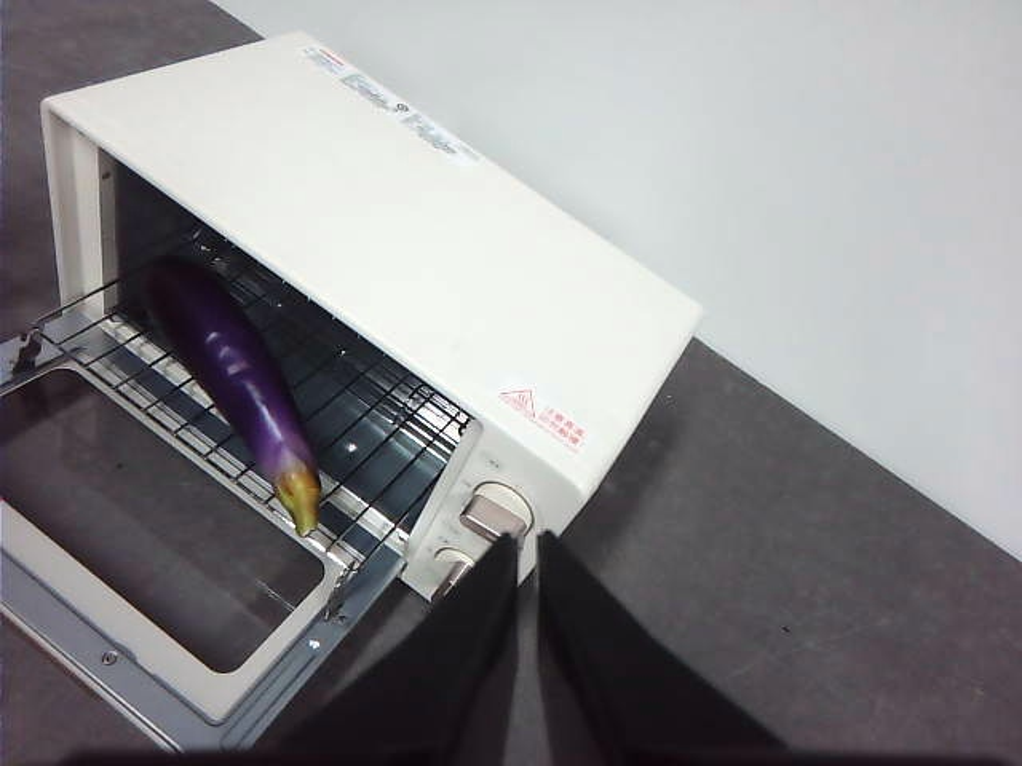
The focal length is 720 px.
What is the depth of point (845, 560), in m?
0.690
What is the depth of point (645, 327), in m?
0.456
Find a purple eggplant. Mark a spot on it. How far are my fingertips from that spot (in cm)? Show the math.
Where the fingertips would meet: pixel (529, 553), depth ≈ 12.3 cm
Purple eggplant: pixel (208, 327), depth ≈ 43.2 cm
Ahead = object depth - fingertip depth = 43.2 - 12.3 = 30.9 cm
Right of the fingertips ≈ -18.9 cm
Down from the fingertips ≈ -6.1 cm
Straight-line distance = √(ahead² + right² + down²) = √(30.9² + (-18.9)² + (-6.1)²) = 36.7 cm
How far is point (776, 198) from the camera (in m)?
0.713
